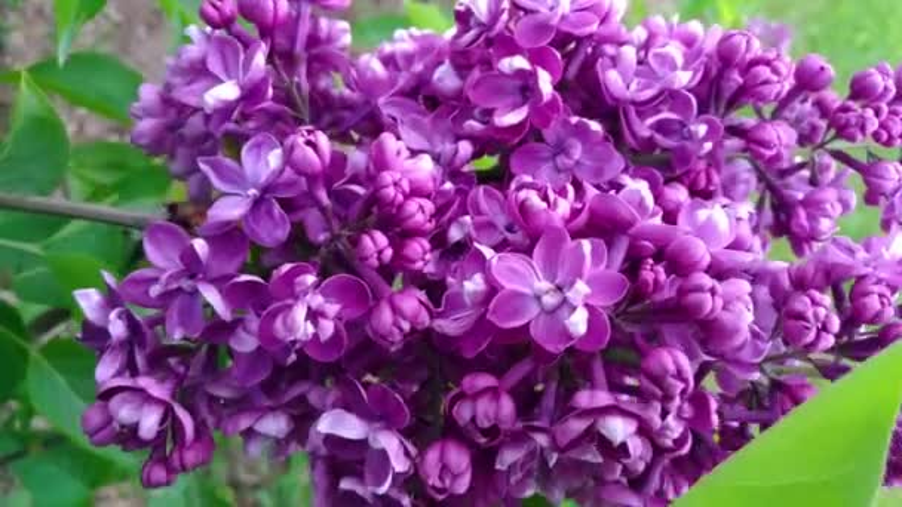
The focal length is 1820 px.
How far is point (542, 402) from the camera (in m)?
0.304
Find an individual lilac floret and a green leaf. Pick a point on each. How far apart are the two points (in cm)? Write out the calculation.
Individual lilac floret: at (558, 292), depth ≈ 29.2 cm
Green leaf: at (91, 83), depth ≈ 41.1 cm
Offset across the image ≈ 10.8 cm
Depth offset = 41.1 - 29.2 = 11.9 cm
Straight-line distance = sqrt(offset across the image^2 + depth offset^2) = sqrt(10.8^2 + 11.9^2) = 16.1 cm
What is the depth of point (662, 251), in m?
0.299
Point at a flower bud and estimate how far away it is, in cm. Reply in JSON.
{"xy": [482, 408], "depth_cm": 29.6}
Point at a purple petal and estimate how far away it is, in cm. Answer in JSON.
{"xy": [496, 91], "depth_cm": 32.2}
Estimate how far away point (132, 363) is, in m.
0.317
